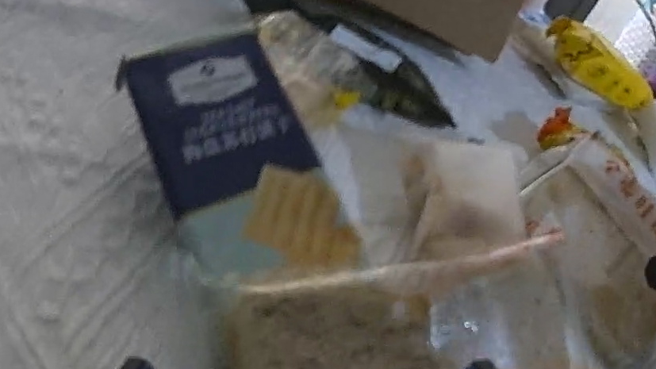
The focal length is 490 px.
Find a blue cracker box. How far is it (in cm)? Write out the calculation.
Position in the image: (252, 201)
Edge pixels: (166, 198), (304, 130)
Apparent size = sqrt((304 - 166)^2 + (198 - 130)^2) = 154 px
Actual size: about 5.1 cm
Depth = focal length * actual size / apparent size = 490 * 5.1 / 154 = 16.2 cm
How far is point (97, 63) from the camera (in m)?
0.202
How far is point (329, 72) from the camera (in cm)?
20.7
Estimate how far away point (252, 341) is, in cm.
12.5
